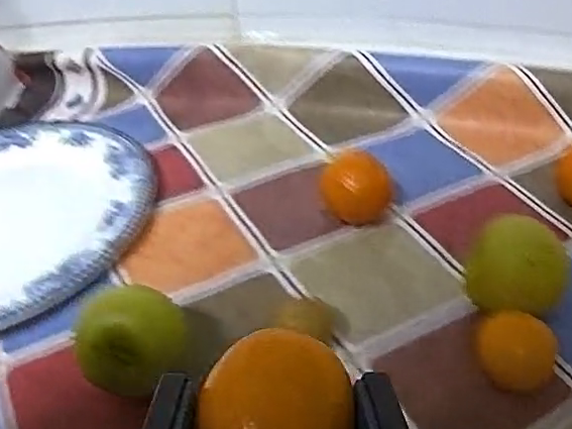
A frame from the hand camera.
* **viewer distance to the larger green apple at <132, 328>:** 24.6 centimeters
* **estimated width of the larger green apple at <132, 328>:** 4.7 centimeters
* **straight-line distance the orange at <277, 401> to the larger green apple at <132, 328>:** 15.0 centimeters
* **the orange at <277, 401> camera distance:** 10.8 centimeters
